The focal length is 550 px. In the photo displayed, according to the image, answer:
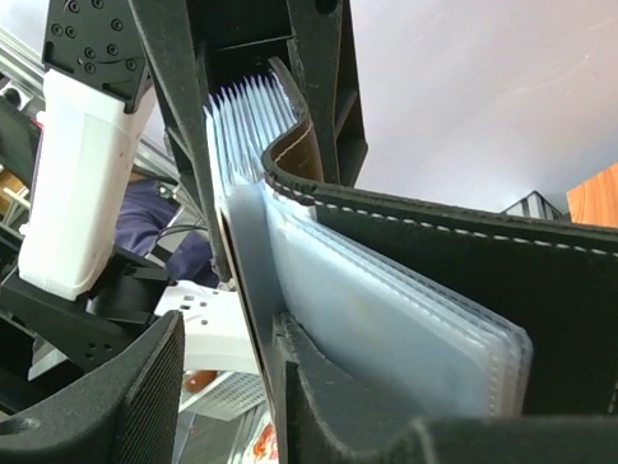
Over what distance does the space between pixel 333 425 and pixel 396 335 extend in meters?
0.029

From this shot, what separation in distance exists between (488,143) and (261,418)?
0.528 metres

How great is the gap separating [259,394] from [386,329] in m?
0.821

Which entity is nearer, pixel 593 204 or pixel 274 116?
pixel 274 116

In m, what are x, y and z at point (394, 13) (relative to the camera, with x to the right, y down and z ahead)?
(0.085, -0.224, 0.582)

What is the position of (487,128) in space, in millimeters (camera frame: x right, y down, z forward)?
(197, -115, 641)

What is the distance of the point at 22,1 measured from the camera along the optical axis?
2.117 feet

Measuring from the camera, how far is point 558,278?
86mm

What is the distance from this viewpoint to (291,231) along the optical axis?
11.5 centimetres

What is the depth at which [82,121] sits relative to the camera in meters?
0.316

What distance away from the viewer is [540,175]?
0.662 metres

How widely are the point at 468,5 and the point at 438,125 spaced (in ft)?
0.433

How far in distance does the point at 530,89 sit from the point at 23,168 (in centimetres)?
65.4

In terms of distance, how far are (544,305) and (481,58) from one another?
1.836 ft

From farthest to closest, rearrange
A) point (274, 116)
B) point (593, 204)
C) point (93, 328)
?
point (593, 204), point (93, 328), point (274, 116)

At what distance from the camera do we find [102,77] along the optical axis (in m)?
0.296

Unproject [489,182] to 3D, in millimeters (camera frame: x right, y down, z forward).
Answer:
(213, -58, 683)

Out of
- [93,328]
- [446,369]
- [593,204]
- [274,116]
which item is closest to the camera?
[446,369]

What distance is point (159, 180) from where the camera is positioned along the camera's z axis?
74.7cm

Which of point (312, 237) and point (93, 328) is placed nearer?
point (312, 237)

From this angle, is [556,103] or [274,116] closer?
[274,116]

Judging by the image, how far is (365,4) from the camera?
0.581m

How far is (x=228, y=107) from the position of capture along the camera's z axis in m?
0.170
